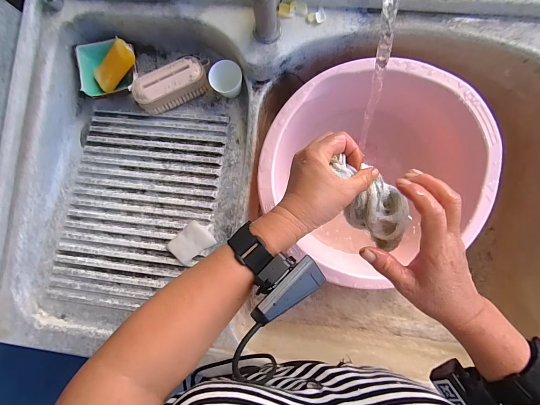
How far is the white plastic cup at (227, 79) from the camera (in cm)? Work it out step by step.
Edge pixels: (226, 59), (226, 97)
True size across the line of sight: about 6.3 cm
Size in the image = 97 - 59 = 38 px
Focal length: about 290 px
Depth = focal length * true size / size in the image = 290 * 6.3 / 38 = 48.1 cm
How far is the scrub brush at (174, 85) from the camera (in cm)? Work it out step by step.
Edge pixels: (133, 97), (208, 65)
True size across the line of sight: about 13.6 cm
Size in the image = sqrt((208 - 133)^2 + (97 - 65)^2) = 82 px
Depth = focal length * true size / size in the image = 290 * 13.6 / 82 = 48.1 cm
